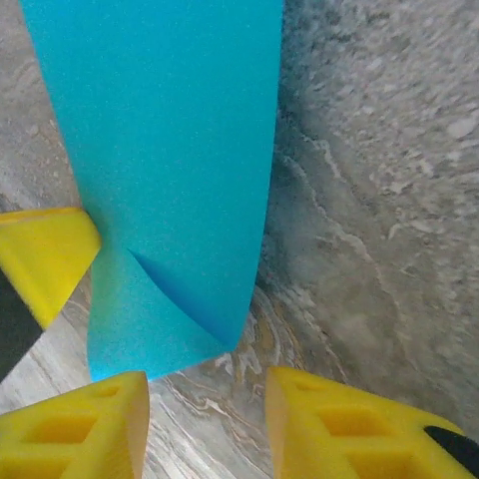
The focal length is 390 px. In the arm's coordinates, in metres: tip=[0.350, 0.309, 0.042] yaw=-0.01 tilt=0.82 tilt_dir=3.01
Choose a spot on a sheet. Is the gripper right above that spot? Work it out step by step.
Sheet: pixel (163, 131)
Spot straight below the gripper: (267, 346)
Gap right in the picture ~ -0.033 m
Gap up in the picture ~ 0.057 m
Picture right, in the arm's axes = (cos(yaw), sin(yaw)) = (cos(-0.01), sin(-0.01)) = (1.000, -0.010)
Picture up, in the arm's axes = (-sin(yaw), cos(yaw)) = (0.010, 1.000)
Move = gap right * picture right + gap up * picture up = -0.033 * (1.000, -0.010) + 0.057 * (0.010, 1.000) = (-0.032, 0.057) m
Goal = tip + move = (0.350, 0.309) + (-0.032, 0.057) = (0.318, 0.366) m
Length of the move = sqrt((-0.032)**2 + 0.057**2) = 0.065 m
Lined up (within 0.02 m)? 0.065 >= 0.02, so no
